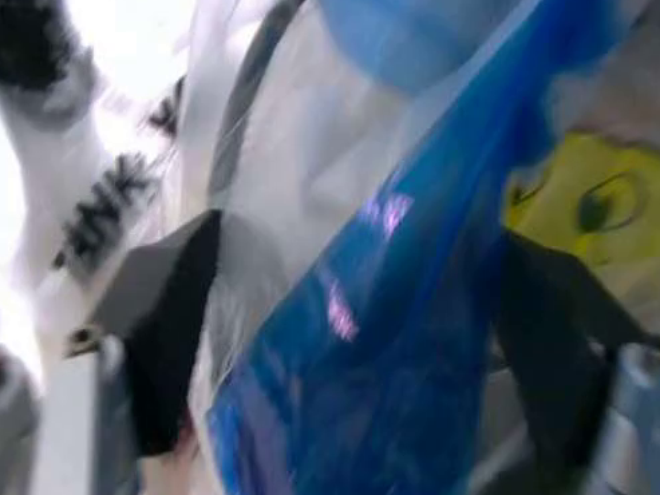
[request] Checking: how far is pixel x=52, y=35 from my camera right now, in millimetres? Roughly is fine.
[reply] approx. 314 millimeters
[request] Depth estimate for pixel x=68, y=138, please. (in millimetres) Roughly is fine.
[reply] approx. 337 millimeters
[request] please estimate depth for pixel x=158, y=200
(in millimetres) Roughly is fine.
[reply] approx. 360 millimeters
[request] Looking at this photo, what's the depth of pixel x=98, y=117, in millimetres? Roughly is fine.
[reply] approx. 344 millimeters
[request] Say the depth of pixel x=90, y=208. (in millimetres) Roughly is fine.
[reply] approx. 344 millimeters
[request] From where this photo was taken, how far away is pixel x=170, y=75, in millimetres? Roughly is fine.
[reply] approx. 356 millimeters
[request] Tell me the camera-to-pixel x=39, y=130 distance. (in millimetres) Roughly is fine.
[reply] approx. 323 millimeters
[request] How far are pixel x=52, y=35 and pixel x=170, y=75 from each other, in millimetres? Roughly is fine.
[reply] approx. 88 millimeters
